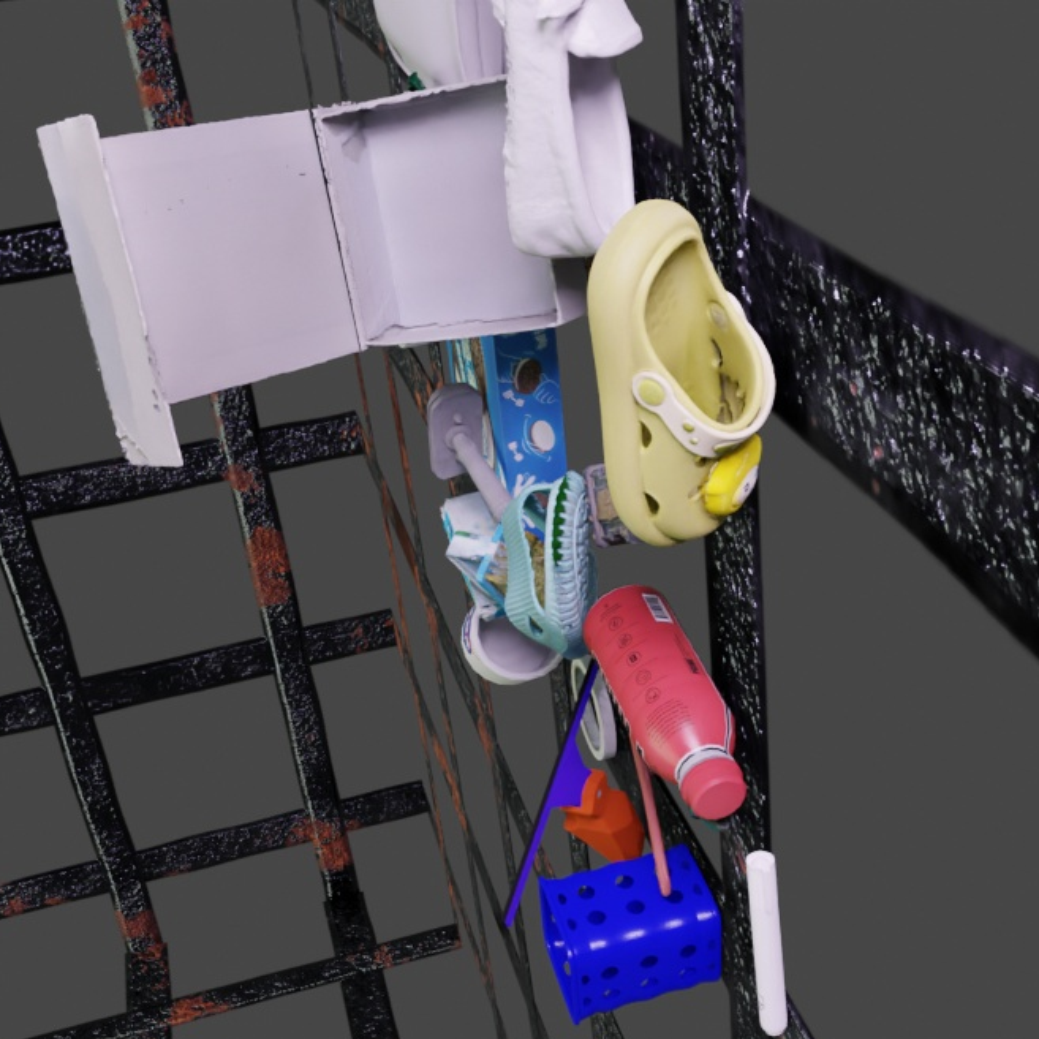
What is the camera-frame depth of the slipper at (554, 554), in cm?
105.7
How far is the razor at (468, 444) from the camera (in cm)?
117.2
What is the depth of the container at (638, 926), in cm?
106.0
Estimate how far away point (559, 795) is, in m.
1.147
